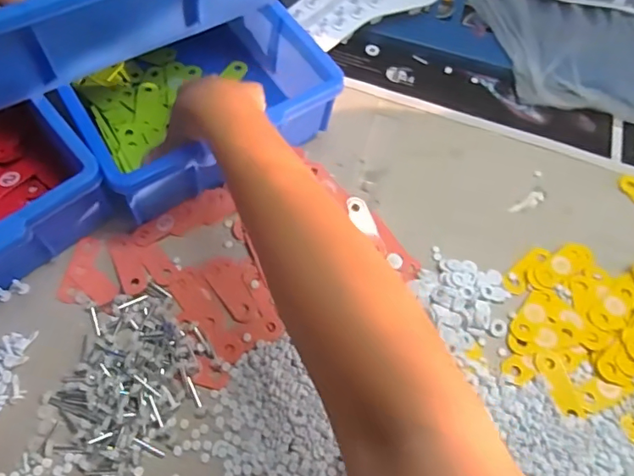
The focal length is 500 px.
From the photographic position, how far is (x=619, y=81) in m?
0.60

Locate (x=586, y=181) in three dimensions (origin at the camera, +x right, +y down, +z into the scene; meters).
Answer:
(0.293, -0.065, 0.581)

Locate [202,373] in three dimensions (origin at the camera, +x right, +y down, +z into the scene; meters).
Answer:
(-0.102, 0.117, 0.436)

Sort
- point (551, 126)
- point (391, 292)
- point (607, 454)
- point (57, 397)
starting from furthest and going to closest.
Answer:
point (551, 126) > point (607, 454) > point (57, 397) > point (391, 292)

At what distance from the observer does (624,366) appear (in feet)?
1.59

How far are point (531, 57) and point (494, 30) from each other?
0.06 metres

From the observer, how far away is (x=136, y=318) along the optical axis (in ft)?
1.44

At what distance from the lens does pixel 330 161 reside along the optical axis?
54.6 centimetres

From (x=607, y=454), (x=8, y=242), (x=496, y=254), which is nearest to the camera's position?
(x=8, y=242)

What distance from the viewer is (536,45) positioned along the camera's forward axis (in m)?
0.62

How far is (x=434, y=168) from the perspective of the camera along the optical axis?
57.3 cm

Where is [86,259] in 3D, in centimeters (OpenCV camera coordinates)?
(-22.4, 2.1, 46.1)

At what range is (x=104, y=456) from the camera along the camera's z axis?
391mm

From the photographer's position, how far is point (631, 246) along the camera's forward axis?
1.811 ft

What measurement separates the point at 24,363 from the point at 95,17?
30.3 cm

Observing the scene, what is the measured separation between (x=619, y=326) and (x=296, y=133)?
34.7 centimetres

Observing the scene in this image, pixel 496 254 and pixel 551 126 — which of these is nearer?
pixel 496 254

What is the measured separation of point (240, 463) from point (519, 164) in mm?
425

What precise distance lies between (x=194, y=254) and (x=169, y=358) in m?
0.10

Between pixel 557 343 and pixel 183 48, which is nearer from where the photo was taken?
pixel 557 343

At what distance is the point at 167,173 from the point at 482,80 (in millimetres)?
415

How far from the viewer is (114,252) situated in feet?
1.53

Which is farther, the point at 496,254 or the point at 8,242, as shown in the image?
the point at 496,254
